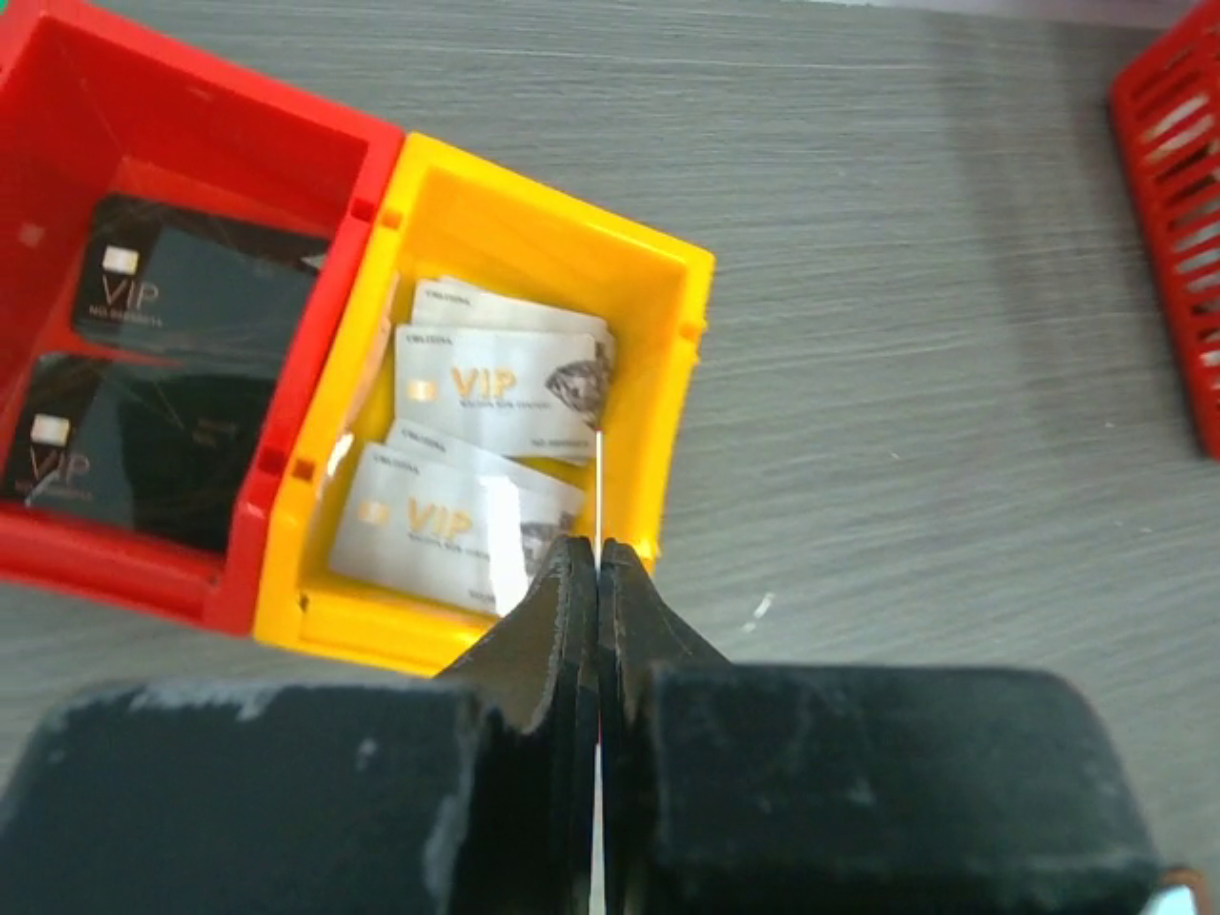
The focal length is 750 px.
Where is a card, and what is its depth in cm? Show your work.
Position in the image: (447, 534)
Opposite edges: (432, 598), (464, 472)
Span in the image = sqrt((464 - 432)**2 + (598 - 472)**2) = 130 px
Actual span ~ 5.2 cm
Distance from the camera = focal length * actual span / span in the image = 750 * 5.2 / 130 = 30.0 cm
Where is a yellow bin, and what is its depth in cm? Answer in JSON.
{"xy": [460, 218], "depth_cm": 28.0}
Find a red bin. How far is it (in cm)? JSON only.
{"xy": [111, 109], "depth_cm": 25.8}
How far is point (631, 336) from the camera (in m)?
0.320
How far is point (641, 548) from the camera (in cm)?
25.6
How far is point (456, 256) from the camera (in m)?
0.308
